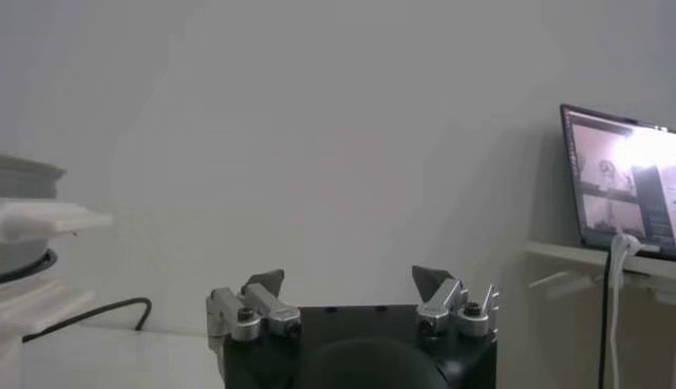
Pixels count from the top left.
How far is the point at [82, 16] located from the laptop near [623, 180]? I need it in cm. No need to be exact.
93 centimeters.
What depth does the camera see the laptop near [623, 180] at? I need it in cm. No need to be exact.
61 centimeters.
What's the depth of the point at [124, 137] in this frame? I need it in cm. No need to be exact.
54 centimeters.
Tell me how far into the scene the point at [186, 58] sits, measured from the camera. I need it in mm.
552 millimeters.
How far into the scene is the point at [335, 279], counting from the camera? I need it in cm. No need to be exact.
59 centimeters.
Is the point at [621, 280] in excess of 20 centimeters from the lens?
Yes.
